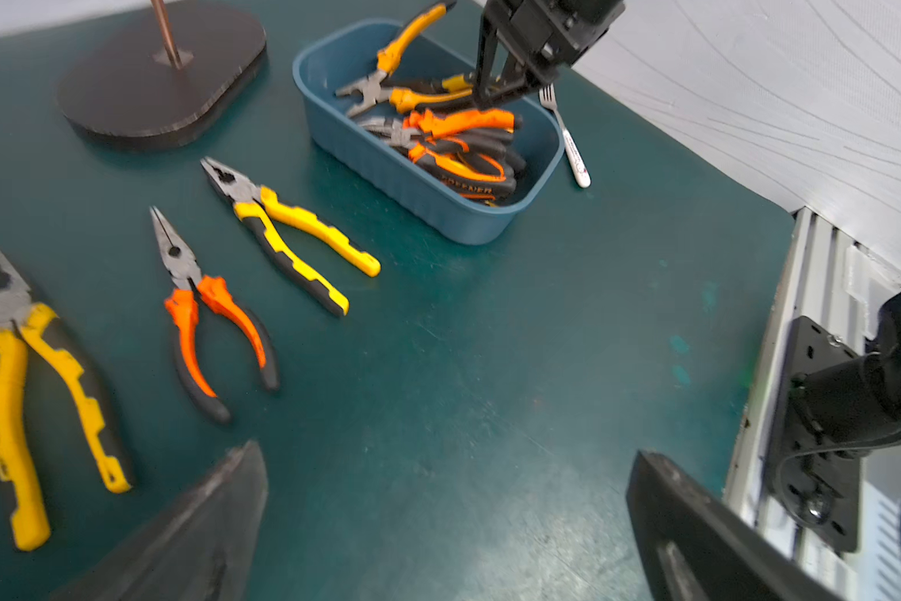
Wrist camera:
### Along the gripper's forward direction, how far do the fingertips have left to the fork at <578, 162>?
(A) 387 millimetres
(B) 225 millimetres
(A) 387 millimetres

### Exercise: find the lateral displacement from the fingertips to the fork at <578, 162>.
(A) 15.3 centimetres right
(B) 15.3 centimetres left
(A) 15.3 centimetres right

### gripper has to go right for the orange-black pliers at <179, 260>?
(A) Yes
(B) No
(B) No

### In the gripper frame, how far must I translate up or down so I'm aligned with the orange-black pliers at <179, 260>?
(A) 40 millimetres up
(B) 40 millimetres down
(B) 40 millimetres down

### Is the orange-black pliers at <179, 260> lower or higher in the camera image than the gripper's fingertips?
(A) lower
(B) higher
(B) higher

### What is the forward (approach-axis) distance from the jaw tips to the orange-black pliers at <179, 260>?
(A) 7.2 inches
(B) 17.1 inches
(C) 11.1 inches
(A) 7.2 inches

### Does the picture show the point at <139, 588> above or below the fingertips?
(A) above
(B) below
(B) below

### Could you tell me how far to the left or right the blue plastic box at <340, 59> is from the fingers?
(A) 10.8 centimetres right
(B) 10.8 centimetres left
(B) 10.8 centimetres left

